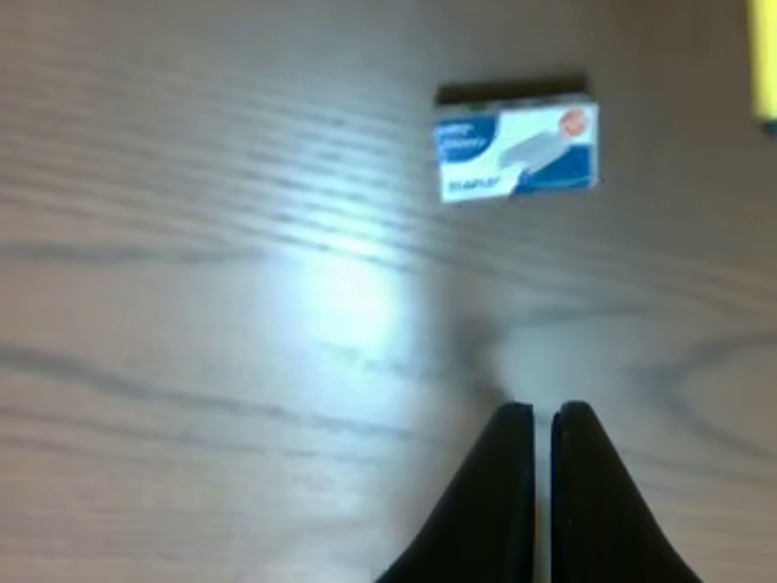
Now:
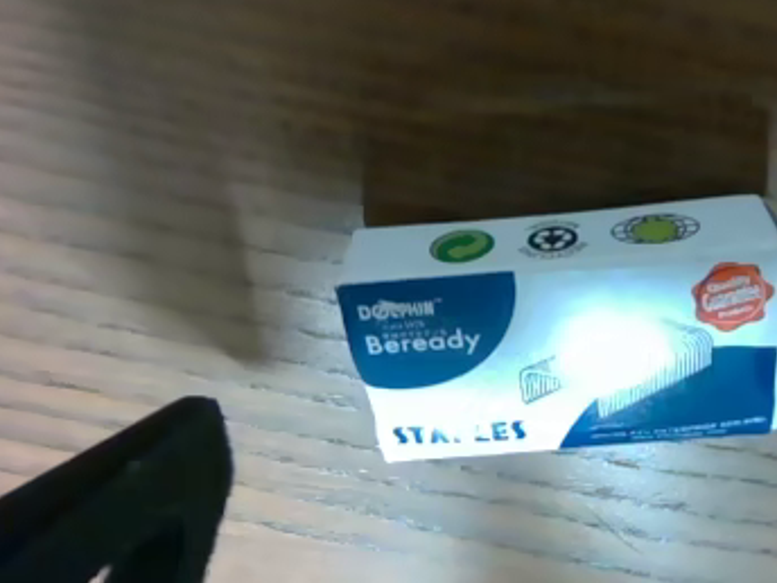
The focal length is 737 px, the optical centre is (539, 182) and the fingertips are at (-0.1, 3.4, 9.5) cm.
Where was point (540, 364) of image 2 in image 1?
[505, 151]
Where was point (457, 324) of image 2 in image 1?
[478, 134]
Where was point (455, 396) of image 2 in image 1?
[473, 166]
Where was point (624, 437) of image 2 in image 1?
[536, 187]
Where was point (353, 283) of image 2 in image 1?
[440, 120]
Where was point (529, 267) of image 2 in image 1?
[503, 112]
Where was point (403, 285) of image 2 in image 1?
[459, 119]
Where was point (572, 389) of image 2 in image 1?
[517, 163]
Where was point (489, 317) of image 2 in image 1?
[489, 131]
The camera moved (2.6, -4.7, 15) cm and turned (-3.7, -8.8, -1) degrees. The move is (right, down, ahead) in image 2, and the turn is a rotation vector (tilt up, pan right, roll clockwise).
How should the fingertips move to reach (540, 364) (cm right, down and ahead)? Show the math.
Match in image 1: (505, 151)
Lens distortion: small
Corrected for the turn = (505, 151) rotated by (3.7, 8.8, 1) degrees = (620, 103)
Disparity in y = 103 - 364 = -261 px
Pixels from centre = 103 - 182 = -79 px
Depth = (focal length × move down - pixels from centre × move ahead) / disparity = (737 × (-4.7) - (-79) × 15) / (-261) = (-3463.9 - (-1185)) / (-261) = -2278.9 / (-261) = 8.7 cm
Right of the camera = (x - centre x) × depth / focal length = (540 - 539) × 8.7 / 737 = 0.0 cm
Down from the camera = (y - centre y) × depth / focal length = (364 - 182) × 8.7 / 737 = 2.1 cm
Offset = (right, down, depth) - fingertips = (0.0, 2.1, 8.7) - (-0.1, 3.4, 9.5) = (0.1, -1.3, -0.8) cm
Between the fingers? maybe
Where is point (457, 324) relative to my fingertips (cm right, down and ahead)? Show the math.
Match in image 1: (478, 134)
Lens distortion: small
Corrected for the turn = (478, 134) rotated by (3.7, 8.8, 1) degrees = (593, 86)
Disparity in y = 86 - 324 = -238 px
Pixels from centre = 86 - 182 = -96 px
Depth = (focal length × move down - pixels from centre × move ahead) / disparity = (737 × (-4.7) - (-96) × 15) / (-238) = (-3463.9 - (-1440)) / (-238) = -2023.9 / (-238) = 8.5 cm
Right of the camera = (x - centre x) × depth / focal length = (457 - 539) × 8.5 / 737 = -0.9 cm
Down from the camera = (y - centre y) × depth / focal length = (324 - 182) × 8.5 / 737 = 1.6 cm
Offset = (right, down, depth) - fingertips = (-0.9, 1.6, 8.5) - (-0.1, 3.4, 9.5) = (-0.8, -1.8, -1.0) cm
Between the fingers? no
